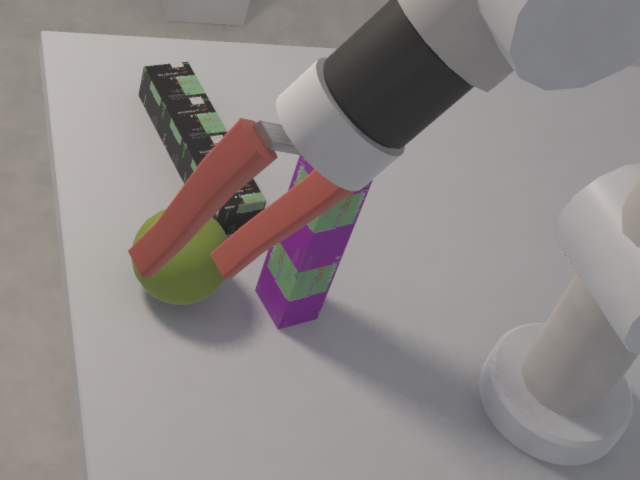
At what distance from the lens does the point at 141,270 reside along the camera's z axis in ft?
2.19

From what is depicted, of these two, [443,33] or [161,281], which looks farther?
[161,281]

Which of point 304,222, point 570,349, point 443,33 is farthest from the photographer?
point 570,349

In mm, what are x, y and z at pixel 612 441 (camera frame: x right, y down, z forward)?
(246, 170, 1022)

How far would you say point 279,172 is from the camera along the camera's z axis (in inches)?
46.70

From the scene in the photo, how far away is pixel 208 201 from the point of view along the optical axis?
629 millimetres

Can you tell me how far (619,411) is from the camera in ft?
3.42

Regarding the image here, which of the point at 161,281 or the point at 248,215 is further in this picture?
the point at 248,215

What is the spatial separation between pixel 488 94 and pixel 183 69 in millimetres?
362

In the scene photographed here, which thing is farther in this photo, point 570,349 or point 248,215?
point 248,215

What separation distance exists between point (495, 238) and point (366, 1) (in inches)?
57.56

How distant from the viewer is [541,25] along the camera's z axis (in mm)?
553

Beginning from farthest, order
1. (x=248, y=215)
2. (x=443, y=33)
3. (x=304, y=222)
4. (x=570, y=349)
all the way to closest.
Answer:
1. (x=248, y=215)
2. (x=570, y=349)
3. (x=304, y=222)
4. (x=443, y=33)

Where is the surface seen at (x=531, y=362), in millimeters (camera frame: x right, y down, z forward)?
(179, 103, 1026)

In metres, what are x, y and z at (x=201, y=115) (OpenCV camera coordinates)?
(-0.113, -0.118, 1.154)

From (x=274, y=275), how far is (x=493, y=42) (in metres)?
0.48

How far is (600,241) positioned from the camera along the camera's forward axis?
2.978 feet

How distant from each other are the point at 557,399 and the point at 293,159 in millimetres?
364

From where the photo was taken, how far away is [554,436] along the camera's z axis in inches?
39.58

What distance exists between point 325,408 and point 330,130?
0.44 metres

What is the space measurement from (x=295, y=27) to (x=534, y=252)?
134.8cm

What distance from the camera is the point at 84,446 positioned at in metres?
0.93

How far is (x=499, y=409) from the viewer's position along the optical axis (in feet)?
3.37
